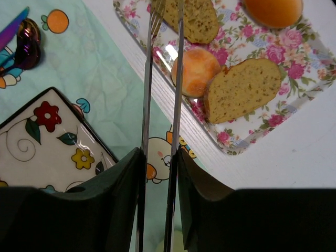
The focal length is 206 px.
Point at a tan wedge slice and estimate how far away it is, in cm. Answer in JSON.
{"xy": [242, 89], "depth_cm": 26.8}
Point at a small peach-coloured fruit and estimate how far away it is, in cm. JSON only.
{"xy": [195, 71], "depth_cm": 27.1}
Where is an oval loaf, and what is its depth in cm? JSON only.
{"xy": [200, 21], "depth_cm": 27.6}
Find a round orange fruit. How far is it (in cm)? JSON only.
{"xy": [273, 10], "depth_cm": 27.2}
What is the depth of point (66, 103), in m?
0.294
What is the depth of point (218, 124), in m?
0.312
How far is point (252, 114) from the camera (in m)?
0.312
